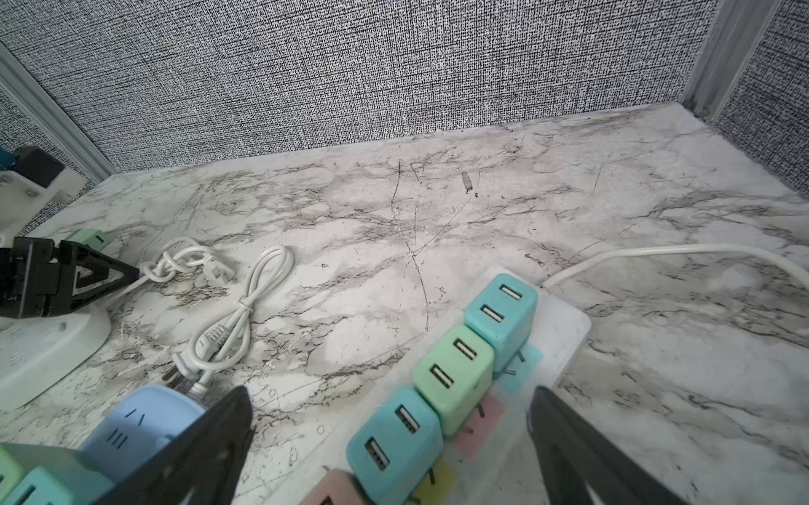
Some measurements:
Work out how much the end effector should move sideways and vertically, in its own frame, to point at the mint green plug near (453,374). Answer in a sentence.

Go 2.8 centimeters right and 2.8 centimeters down.

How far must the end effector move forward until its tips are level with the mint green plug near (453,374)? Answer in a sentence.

It's 3.6 centimeters.

